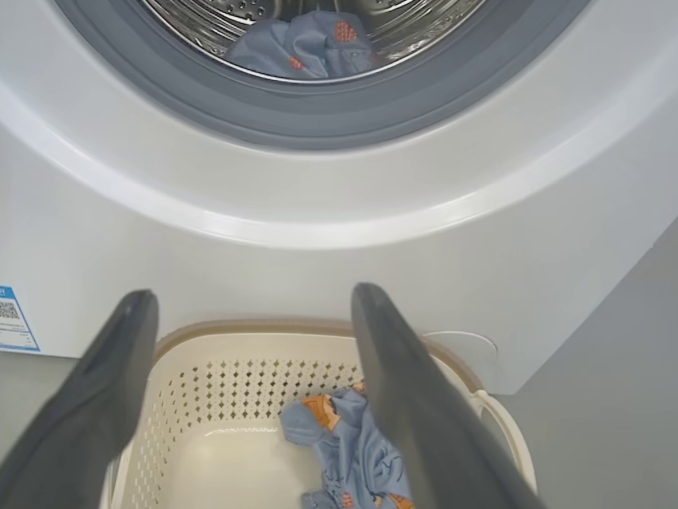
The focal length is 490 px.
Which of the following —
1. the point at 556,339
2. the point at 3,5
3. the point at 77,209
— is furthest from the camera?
the point at 556,339

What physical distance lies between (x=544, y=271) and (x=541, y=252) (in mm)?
23

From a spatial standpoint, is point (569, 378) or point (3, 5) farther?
point (569, 378)

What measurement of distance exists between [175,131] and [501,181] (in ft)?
0.740

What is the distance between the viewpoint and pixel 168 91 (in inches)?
11.20

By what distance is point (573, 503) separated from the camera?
1.644 feet

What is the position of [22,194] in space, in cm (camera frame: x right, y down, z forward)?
(-22.3, -4.1, 31.4)

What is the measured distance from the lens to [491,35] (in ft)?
0.954

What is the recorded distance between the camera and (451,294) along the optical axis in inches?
16.57

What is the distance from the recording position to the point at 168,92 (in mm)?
285

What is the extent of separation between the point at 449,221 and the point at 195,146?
18.8 cm

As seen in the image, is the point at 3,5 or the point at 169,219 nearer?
the point at 3,5

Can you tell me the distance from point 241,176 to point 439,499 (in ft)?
0.985

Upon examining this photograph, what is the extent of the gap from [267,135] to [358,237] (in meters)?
0.106

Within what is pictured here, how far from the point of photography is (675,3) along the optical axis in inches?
10.89

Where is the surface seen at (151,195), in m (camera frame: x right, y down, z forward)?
(-0.136, -0.042, 0.338)

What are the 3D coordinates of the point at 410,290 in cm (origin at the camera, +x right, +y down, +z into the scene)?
(5.7, 2.9, 41.4)

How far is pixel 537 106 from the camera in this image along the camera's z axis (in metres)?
0.319

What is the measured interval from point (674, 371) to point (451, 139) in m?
0.499

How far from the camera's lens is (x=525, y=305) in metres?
0.439

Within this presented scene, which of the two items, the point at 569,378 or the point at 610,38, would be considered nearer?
the point at 610,38

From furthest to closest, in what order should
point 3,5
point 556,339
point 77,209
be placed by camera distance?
point 556,339, point 77,209, point 3,5

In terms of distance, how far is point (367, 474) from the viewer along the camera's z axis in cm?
39.3
